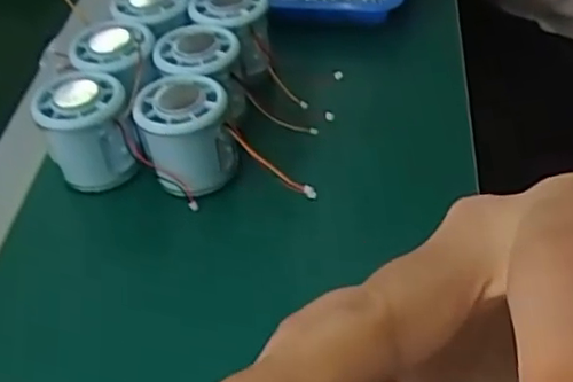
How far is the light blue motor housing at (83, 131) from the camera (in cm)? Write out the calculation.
Opposite edges: (83, 72), (83, 192)
Actual size ≈ 7.9 cm
Size in the image = 192 − 72 = 120 px
Focal length ≈ 730 px
Depth = focal length × actual size ÷ size in the image = 730 × 7.9 ÷ 120 = 48.1 cm
